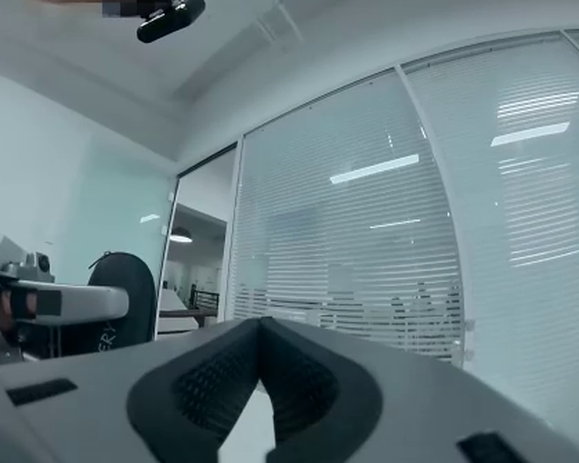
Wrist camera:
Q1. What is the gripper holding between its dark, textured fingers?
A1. Nothing visible

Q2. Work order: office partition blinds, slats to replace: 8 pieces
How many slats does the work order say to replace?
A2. The work order says to replace 8 pieces.

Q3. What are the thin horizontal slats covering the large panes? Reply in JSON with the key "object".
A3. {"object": "window blinds"}

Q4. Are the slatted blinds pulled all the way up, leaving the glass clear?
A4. No, the blinds are lowered across the glass.

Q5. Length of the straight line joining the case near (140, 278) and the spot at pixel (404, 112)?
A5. Roughly 1.13m in a straight line.

